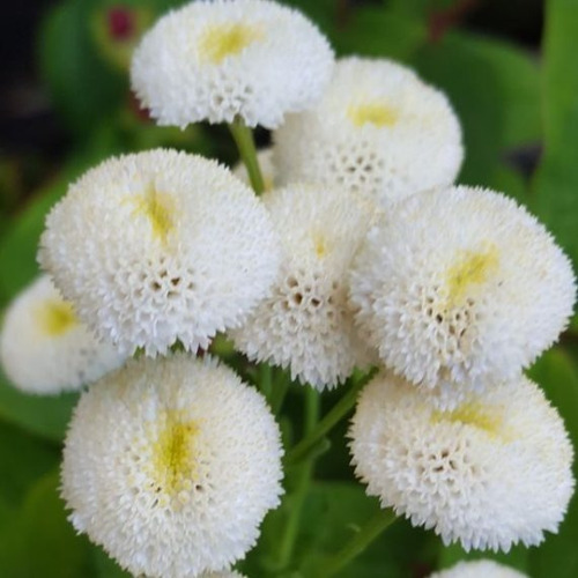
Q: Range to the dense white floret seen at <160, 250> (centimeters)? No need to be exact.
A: That's 13 cm.
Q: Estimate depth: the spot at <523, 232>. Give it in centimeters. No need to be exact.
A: Around 14 cm.
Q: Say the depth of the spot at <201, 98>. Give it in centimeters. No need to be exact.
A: I'd say 15 cm.
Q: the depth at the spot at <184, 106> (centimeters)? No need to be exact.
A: Roughly 15 cm.
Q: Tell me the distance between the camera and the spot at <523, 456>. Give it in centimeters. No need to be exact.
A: Estimated at 14 cm.
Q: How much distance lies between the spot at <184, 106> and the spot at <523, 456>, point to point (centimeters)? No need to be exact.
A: They're about 5 cm apart.
